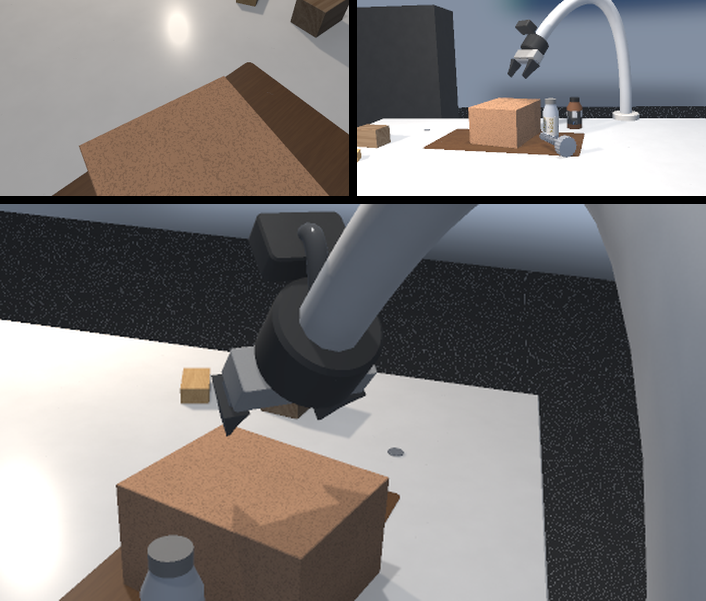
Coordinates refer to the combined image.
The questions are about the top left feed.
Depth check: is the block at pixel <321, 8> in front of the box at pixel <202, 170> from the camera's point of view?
No
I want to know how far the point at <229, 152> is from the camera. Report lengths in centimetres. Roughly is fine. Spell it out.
Twenty-one centimetres
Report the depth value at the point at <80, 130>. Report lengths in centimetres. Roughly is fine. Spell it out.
Thirty-six centimetres
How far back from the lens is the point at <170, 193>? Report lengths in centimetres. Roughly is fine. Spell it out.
Twenty centimetres
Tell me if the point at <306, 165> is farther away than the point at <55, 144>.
No
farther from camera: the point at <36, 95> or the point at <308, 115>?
The point at <36, 95>
